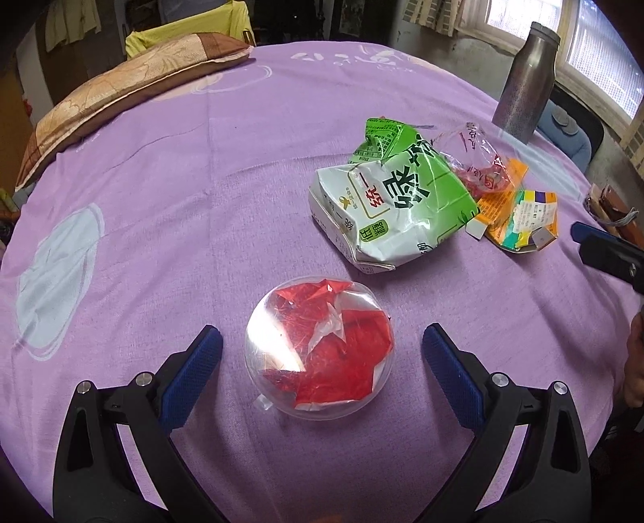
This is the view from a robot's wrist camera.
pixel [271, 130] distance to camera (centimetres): 21.6
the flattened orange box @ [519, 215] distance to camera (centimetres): 15.2
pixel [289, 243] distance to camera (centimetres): 14.5
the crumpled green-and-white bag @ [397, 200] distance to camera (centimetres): 11.0
